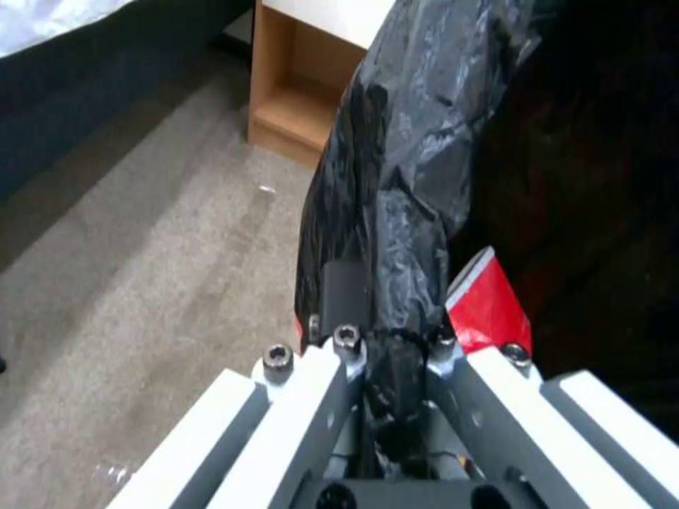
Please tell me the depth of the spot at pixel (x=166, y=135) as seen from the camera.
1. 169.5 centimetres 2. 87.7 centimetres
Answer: 2.
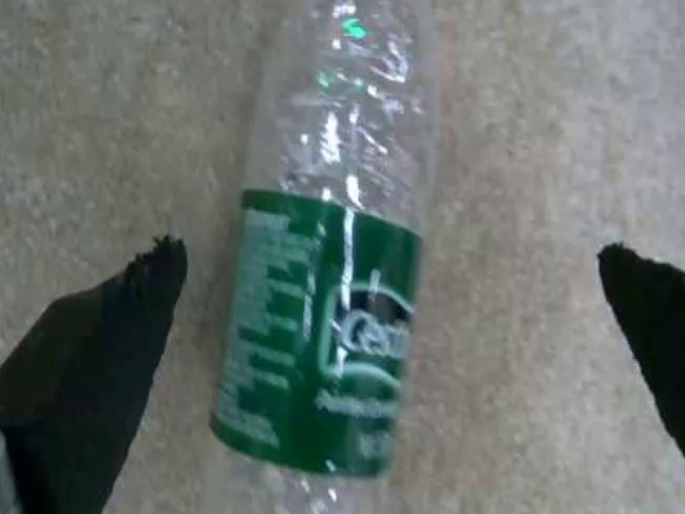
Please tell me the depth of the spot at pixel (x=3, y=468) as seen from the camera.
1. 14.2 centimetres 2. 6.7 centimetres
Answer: 2.
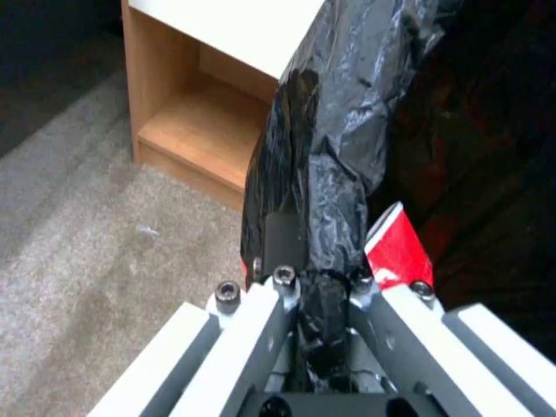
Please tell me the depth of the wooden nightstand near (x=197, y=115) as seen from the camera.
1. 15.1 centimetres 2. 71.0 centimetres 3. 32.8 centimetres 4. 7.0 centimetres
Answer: 2.
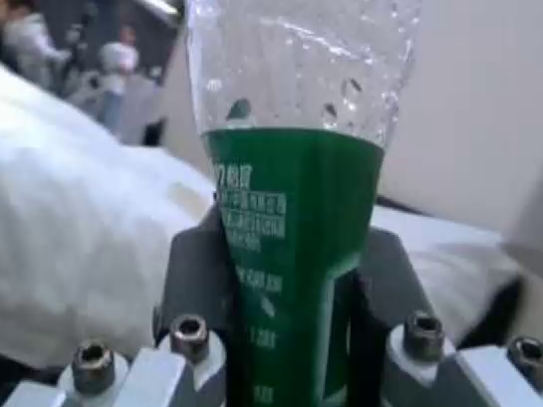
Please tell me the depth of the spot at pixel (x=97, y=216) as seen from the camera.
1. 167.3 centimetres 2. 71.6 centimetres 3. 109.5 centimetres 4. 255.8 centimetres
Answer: 2.
